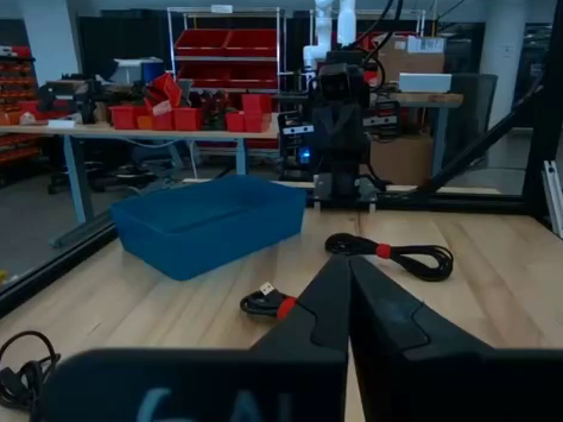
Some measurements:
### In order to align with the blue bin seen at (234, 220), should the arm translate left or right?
left

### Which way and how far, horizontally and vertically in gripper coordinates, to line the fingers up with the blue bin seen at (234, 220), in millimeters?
125 left, 135 down

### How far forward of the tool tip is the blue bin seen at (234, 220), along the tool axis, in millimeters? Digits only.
396

